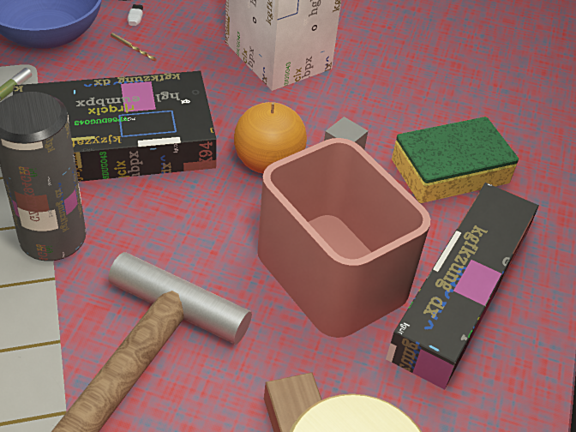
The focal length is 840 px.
Let me check the distance from the bin at (349, 225) to the plug at (135, 15). No need to be exact.
14 inches
Has the surface at (263, 167) got more than 60 inches of space between it and the camera? (Y/N)
N
distance from camera to the box at (461, 285)? No need to be exact.
25 inches
Which lies at a shorter distance from the camera: the bin at (349, 225) or the plug at (135, 15)?
the bin
Which is closer to the camera if you compare the surface at (474, 190) and the can at (39, 174)?
the can at (39, 174)
How far is the can at (39, 174) located from the box at (461, 285)? No need to be exact.
12 inches
